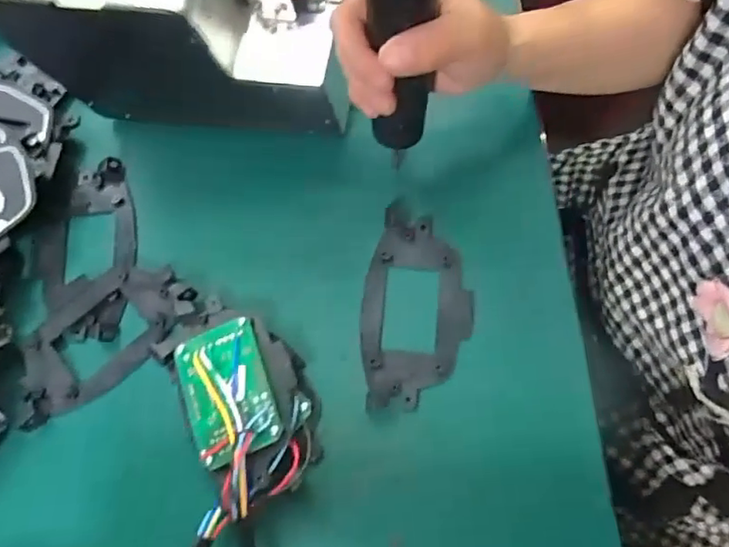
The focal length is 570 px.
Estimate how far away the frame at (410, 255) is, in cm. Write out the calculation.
Edge pixels: (400, 199), (400, 402)
Physical size ≈ 13.0 cm
Apparent size = 402 − 199 = 203 px
Distance from the camera = focal length × physical size ÷ apparent size = 570 × 13.0 ÷ 203 = 36.5 cm
